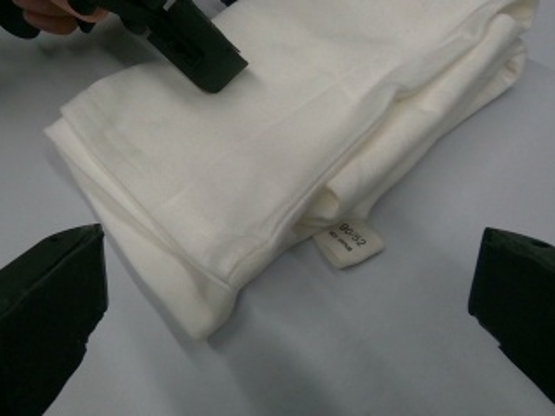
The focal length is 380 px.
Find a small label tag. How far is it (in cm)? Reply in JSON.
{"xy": [347, 241], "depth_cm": 15.2}
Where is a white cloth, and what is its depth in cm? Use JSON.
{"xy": [217, 175], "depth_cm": 15.4}
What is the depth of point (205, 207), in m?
0.15
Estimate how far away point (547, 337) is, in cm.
6.9
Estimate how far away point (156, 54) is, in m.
0.24
